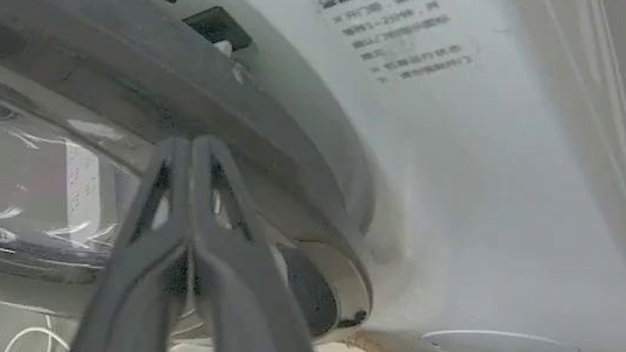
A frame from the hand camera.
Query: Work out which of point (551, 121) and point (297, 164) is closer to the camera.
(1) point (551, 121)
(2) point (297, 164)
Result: 2
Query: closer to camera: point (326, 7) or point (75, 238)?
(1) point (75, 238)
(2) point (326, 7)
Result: 2
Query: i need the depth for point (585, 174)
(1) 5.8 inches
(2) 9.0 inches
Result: 2
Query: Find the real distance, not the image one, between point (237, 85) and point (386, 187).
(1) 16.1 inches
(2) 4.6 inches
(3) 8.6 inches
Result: 2
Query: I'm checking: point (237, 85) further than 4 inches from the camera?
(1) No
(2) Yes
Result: 2
